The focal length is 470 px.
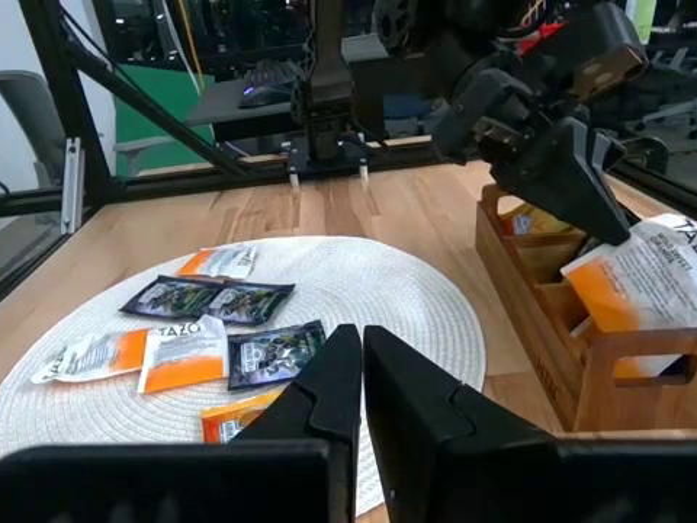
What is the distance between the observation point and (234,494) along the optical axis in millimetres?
34

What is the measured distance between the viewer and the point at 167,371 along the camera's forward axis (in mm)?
346

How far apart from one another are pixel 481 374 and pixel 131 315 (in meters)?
0.31

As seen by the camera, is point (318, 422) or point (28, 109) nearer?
point (318, 422)

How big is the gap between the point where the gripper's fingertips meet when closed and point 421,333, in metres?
0.26

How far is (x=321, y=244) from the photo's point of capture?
524 millimetres

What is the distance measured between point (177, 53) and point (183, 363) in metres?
3.62

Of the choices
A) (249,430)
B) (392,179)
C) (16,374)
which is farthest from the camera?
(392,179)

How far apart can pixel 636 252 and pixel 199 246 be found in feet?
1.44

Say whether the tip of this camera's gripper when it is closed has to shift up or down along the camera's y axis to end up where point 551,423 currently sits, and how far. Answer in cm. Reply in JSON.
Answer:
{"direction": "down", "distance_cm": 7.5}

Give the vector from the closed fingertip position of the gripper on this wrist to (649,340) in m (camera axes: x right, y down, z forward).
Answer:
(0.149, 0.021, 0.137)

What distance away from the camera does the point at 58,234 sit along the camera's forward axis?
0.63m

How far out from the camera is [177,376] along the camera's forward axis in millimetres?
340

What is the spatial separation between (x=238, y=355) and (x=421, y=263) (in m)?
0.20

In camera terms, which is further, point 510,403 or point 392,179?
point 392,179

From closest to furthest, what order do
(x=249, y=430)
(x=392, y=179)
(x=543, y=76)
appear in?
(x=249, y=430) → (x=543, y=76) → (x=392, y=179)

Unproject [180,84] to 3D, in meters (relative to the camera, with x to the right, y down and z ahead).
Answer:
(-1.236, -1.297, 3.380)

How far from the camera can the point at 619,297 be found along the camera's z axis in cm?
28.6

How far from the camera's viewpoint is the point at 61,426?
1.000 feet

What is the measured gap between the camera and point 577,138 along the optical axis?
0.30m

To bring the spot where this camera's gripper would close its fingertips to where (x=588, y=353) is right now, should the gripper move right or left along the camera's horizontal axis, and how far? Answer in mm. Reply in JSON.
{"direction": "right", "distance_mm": 120}

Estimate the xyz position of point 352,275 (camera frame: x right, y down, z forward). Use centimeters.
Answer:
(0.3, 1.3, 45.7)

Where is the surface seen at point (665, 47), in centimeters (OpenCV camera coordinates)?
(184.4, -125.0, 285.2)

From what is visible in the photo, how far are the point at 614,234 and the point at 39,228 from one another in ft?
2.35

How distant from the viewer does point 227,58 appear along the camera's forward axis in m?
3.42

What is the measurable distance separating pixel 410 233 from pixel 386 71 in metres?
0.63

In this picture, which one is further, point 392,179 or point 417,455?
point 392,179
